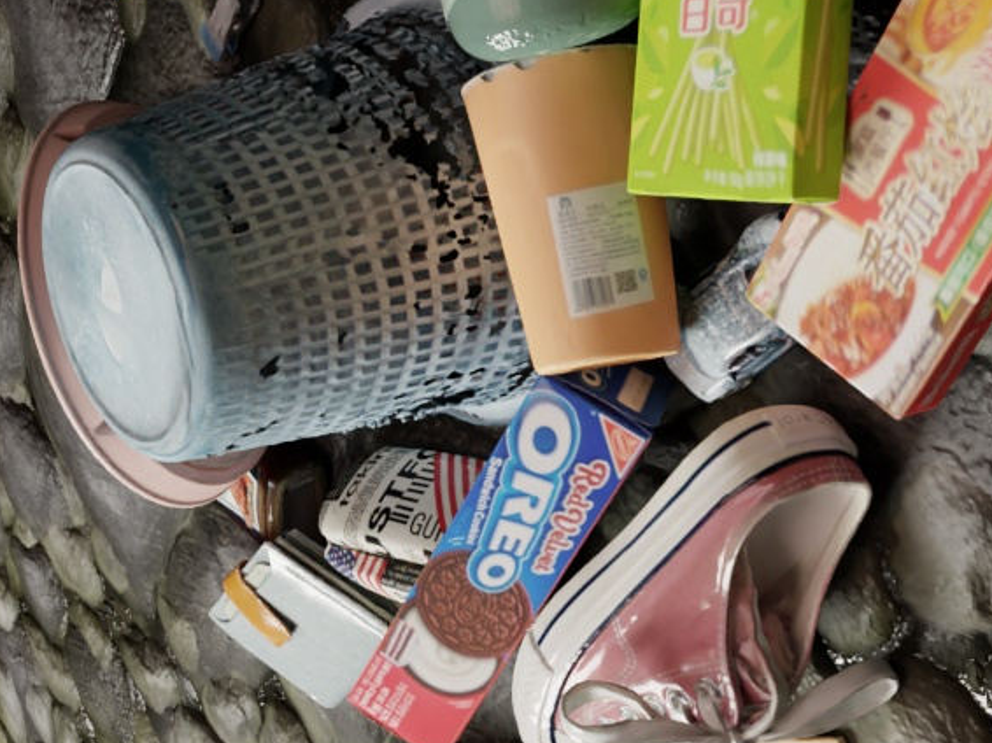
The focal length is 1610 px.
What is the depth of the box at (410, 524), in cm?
84.9
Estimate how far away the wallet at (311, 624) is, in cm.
96.1
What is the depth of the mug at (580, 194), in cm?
65.0
